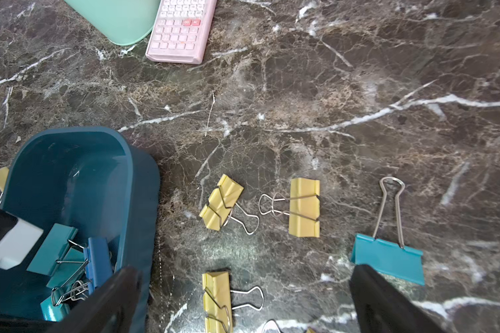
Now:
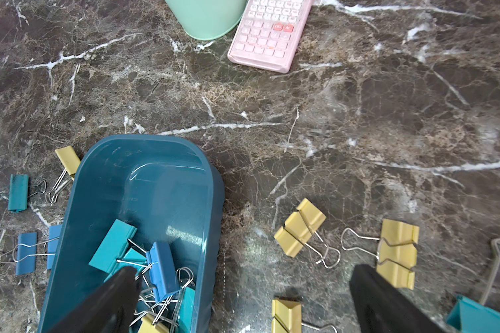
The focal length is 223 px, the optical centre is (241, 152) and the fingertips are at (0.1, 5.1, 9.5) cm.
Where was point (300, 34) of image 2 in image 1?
[209, 26]
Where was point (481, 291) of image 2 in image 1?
[374, 226]
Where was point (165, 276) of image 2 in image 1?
[98, 268]
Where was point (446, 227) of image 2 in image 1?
[344, 176]
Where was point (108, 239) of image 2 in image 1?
[47, 243]
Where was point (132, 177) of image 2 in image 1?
[69, 182]
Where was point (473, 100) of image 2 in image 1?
[355, 62]
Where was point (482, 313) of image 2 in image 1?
[374, 245]
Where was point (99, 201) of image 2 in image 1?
[35, 209]
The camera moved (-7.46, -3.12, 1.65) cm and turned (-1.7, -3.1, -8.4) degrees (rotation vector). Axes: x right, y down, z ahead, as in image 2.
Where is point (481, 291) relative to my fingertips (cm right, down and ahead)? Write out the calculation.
Same point in image 1: (374, 226)
Lens distortion: small
Corrected for the turn = (374, 226) rotated by (1.7, 3.1, 8.4) degrees = (377, 241)
Disparity in x = 377 - 481 = -104 px
Pixels from centre = 377 - 241 = 136 px
Depth = (focal length × move right - pixels from centre × move ahead) / disparity = (223 × (-7.46) - 136 × 1.65) / (-104) = (-1663.58 - 224.4) / (-104) = -1887.98 / (-104) = 18.2 cm
Right of the camera ≈ 19.7 cm
Down from the camera ≈ 10.7 cm
Offset = (right, down, depth) - fingertips = (19.7, 10.7, 18.2) - (0.1, 5.1, 9.5) = (19.6, 5.6, 8.7) cm
Would the fingertips close on that exact spot? no
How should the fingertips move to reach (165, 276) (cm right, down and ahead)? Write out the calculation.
Same point in image 1: (98, 268)
Lens distortion: small
Corrected for the turn = (98, 268) rotated by (1.7, 3.1, 8.4) degrees = (102, 236)
Disparity in x = 102 - 165 = -63 px
Pixels from centre = 102 - 241 = -139 px
Depth = (focal length × move right - pixels from centre × move ahead) / disparity = (223 × (-7.46) - (-139) × 1.65) / (-63) = (-1663.58 - (-229.35)) / (-63) = -1434.23 / (-63) = 22.8 cm
Right of the camera ≈ -7.7 cm
Down from the camera ≈ 11.9 cm
Offset = (right, down, depth) - fingertips = (-7.7, 11.9, 22.8) - (0.1, 5.1, 9.5) = (-7.8, 6.8, 13.3) cm
Would the fingertips close on that exact spot? no
